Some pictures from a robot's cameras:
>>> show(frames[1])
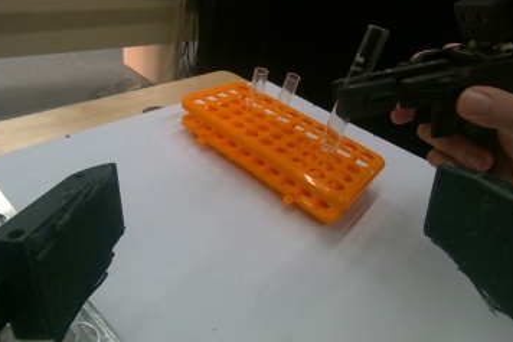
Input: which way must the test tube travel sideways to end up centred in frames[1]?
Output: Left.
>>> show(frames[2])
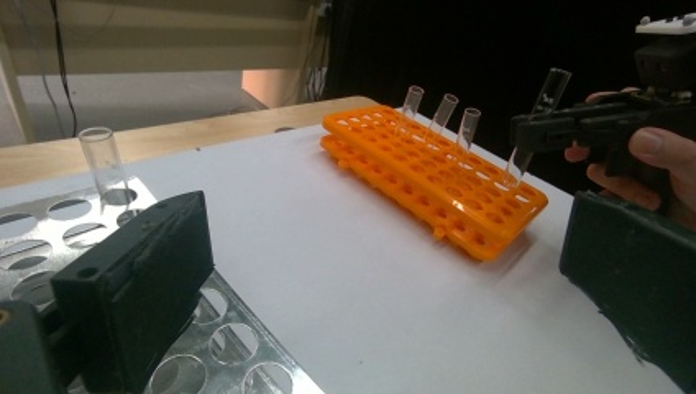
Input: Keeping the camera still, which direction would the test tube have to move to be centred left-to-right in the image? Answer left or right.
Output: Right.
